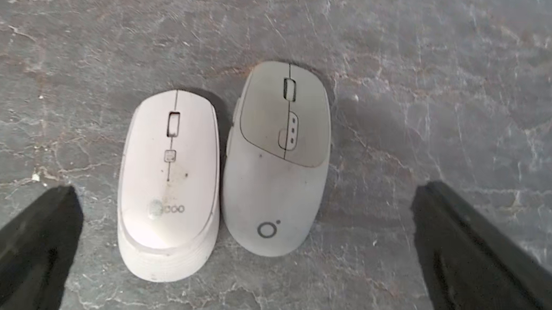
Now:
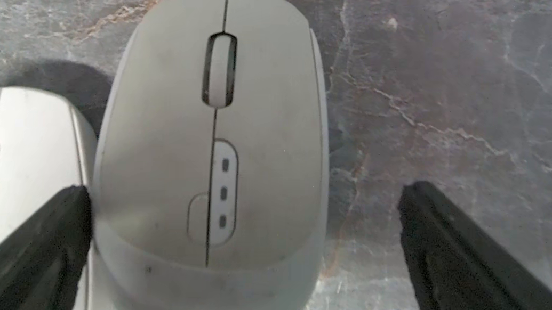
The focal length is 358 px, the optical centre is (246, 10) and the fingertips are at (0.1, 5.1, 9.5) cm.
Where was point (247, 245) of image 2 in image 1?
[300, 154]
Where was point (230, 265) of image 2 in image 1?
[293, 161]
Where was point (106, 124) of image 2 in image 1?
[241, 103]
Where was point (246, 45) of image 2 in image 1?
[299, 83]
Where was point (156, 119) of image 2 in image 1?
[264, 100]
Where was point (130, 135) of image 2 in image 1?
[254, 103]
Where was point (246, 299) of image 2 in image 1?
[297, 180]
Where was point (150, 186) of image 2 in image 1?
[262, 122]
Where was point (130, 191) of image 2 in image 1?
[253, 123]
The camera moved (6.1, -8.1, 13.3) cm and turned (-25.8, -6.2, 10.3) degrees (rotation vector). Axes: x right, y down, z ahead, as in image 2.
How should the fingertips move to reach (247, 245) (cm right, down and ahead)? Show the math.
In image 1: (300, 154)
Lens distortion: small
Without the rotation = (300, 154) rotated by (25.8, 6.2, -10.3) degrees = (346, -27)
Parallax in y = -27 − 245 = -272 px
Pixels from centre = -27 − 10 = -37 px
Depth = (focal length × move down − pixels from centre × move ahead) / parallax = (358 × (-8.1) − (-37) × 13.3) / (-272) = (-2899.8 − (-492.1)) / (-272) = -2407.7 / (-272) = 8.9 cm
Right of the camera ≈ 0.0 cm
Down from the camera ≈ 5.4 cm
Offset = (right, down, depth) − fingertips = (0.0, 5.4, 8.9) − (0.1, 5.1, 9.5) = (-0.1, 0.3, -0.6) cm
If I closed now, would that point be between the fingertips? yes
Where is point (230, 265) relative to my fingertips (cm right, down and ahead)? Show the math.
In image 1: (293, 161)
Lens distortion: small
Without the rotation = (293, 161) rotated by (25.8, 6.2, -10.3) degrees = (340, -20)
Parallax in y = -20 − 265 = -285 px
Pixels from centre = -20 − 10 = -30 px
Depth = (focal length × move down − pixels from centre × move ahead) / parallax = (358 × (-8.1) − (-30) × 13.3) / (-285) = (-2899.8 − (-399)) / (-285) = -2500.8 / (-285) = 8.8 cm
Right of the camera ≈ -0.4 cm
Down from the camera ≈ 5.8 cm
Offset = (right, down, depth) − fingertips = (-0.4, 5.8, 8.8) − (0.1, 5.1, 9.5) = (-0.5, 0.7, -0.7) cm
If I closed now, would that point be between the fingertips? yes
